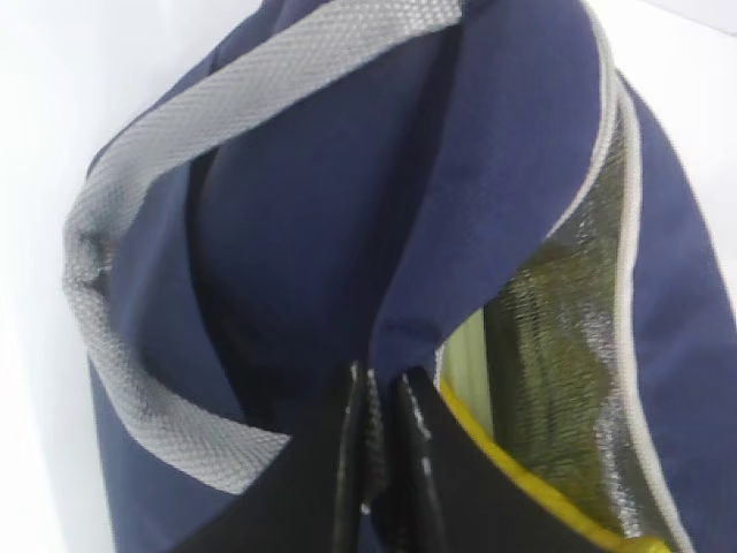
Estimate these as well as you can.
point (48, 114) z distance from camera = 0.204 meters
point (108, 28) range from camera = 0.217 meters
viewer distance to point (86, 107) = 0.211 meters
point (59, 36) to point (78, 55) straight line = 0.009 meters
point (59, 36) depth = 0.208 meters
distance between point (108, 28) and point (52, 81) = 0.030 meters
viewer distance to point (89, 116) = 0.211 meters
